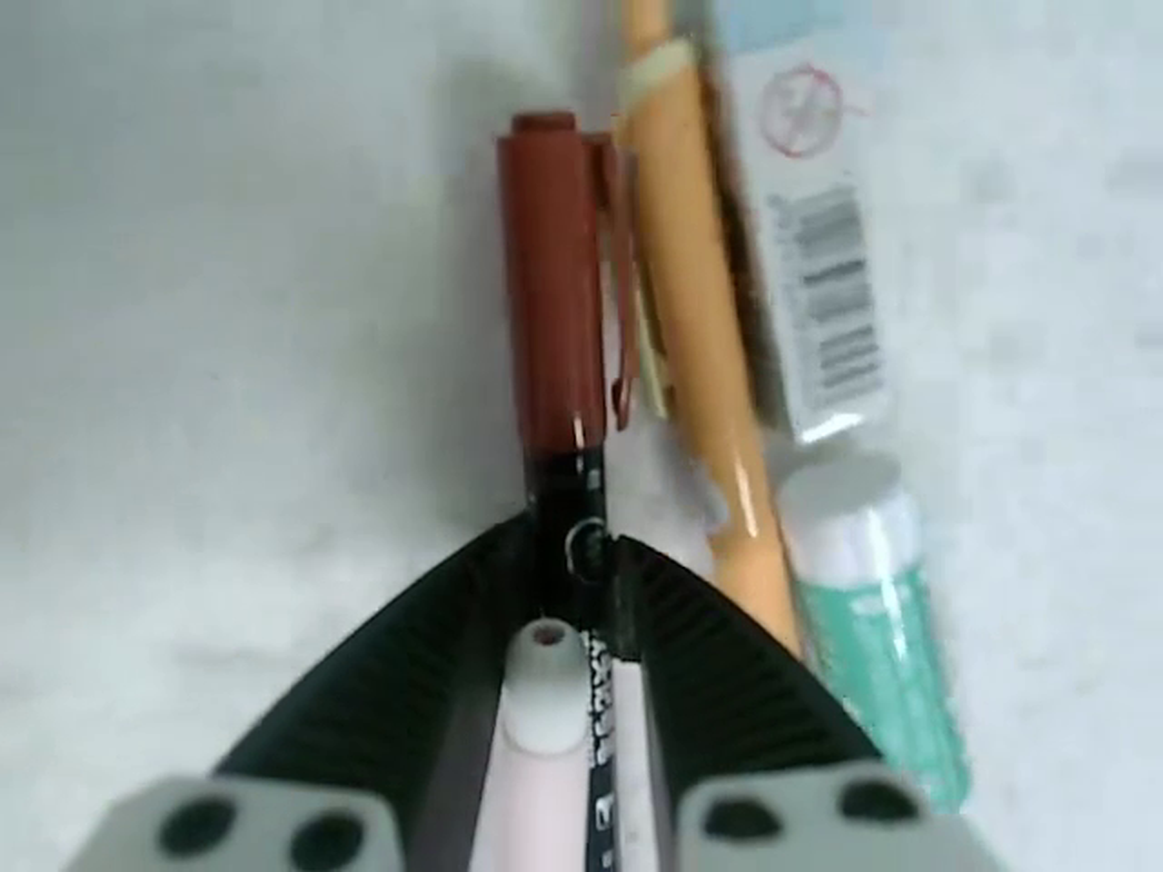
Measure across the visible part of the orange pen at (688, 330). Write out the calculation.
True size ≈ 1.0 cm
Edge pixels: (661, 335), (736, 322)
Size in pixels = √((736 − 661)² + (335 − 322)²) = 76 px
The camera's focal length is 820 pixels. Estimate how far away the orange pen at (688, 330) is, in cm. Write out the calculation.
Distance = focal length × true size ÷ size in pixels = 820 × 1.0 ÷ 76 = 10.8 cm
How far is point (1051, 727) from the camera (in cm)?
15.6
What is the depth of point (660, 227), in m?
0.11
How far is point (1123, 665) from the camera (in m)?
0.15
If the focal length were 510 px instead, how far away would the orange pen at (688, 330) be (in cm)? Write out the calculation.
Distance = focal length × true size ÷ size in pixels = 510 × 1.0 ÷ 76 = 6.7 cm
